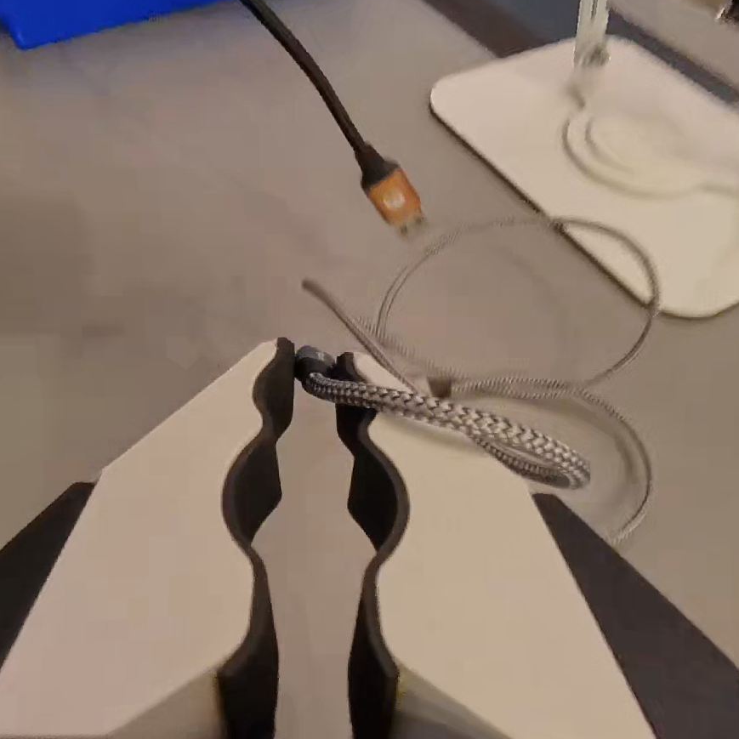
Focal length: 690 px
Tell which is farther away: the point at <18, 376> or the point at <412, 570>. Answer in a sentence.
Of the point at <18, 376> and the point at <412, 570>, the one farther from the camera is the point at <18, 376>.

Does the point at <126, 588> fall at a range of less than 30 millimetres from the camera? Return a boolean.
false

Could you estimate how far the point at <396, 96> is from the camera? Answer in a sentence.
The estimated depth of the point at <396, 96> from the camera is 457 millimetres.

